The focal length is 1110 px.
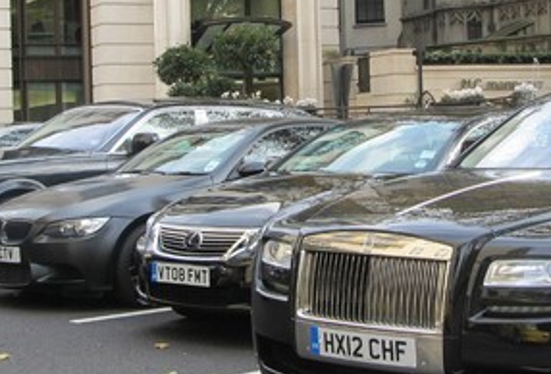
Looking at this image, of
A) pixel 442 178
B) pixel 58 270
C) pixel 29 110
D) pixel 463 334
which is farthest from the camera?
pixel 29 110

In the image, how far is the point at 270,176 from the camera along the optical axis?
27.5 feet

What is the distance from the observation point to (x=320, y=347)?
15.7ft

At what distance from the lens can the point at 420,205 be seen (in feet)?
16.3

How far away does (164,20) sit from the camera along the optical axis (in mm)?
31256

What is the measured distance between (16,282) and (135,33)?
2418cm

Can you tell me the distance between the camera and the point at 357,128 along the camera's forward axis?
8.83 m

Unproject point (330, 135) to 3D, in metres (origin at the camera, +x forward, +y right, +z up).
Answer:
(8.88, 0.44, 0.41)

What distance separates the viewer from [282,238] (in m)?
5.20

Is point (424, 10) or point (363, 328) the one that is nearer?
point (363, 328)

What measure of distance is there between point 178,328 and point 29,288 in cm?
150

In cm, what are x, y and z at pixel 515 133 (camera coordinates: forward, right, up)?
(622, 136, 30)

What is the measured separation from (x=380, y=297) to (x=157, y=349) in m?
2.96

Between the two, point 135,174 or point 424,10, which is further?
point 424,10

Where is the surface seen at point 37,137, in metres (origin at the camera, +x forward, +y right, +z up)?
(12.09, -2.54, 0.53)

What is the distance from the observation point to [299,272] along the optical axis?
4951 millimetres

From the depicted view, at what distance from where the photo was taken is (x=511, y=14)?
3405 centimetres

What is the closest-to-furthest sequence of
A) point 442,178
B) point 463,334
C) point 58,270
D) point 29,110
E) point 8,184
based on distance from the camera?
1. point 463,334
2. point 442,178
3. point 58,270
4. point 8,184
5. point 29,110

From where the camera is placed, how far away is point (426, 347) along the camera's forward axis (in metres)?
4.44

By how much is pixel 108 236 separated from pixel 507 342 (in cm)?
465

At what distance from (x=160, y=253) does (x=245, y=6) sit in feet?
88.1

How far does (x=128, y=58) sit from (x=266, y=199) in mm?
25259
